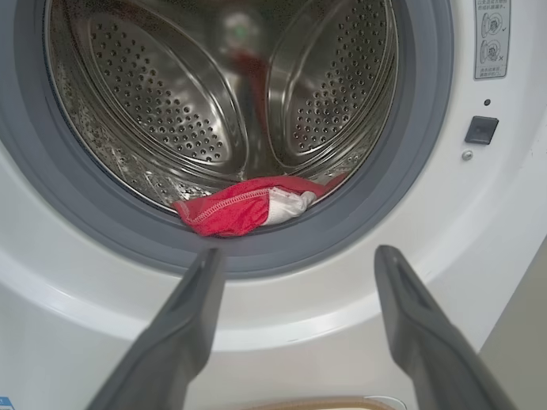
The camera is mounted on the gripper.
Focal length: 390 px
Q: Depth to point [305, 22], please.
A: 57.0 cm or so.
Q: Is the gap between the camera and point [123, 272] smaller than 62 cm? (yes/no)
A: Yes
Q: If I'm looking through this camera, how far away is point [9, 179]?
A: I'd estimate 30.9 cm.
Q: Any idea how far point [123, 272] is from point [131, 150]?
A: Best guess: 35.6 cm.
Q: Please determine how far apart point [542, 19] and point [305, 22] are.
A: They're about 37.1 cm apart.
